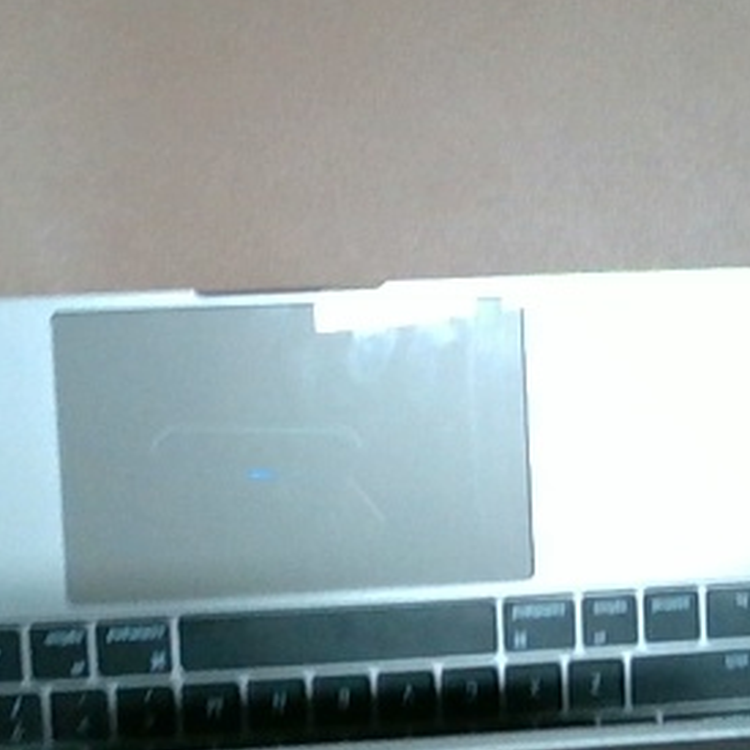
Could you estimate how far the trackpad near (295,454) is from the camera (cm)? Estimated at 30.5 cm.
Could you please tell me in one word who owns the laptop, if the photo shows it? Unknown
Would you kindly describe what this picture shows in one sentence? A silver laptop with black keys and a grey trackpad is seen upside down next to a plain brown surface, with bright glare on its right side.
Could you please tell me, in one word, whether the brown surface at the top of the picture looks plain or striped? Plain
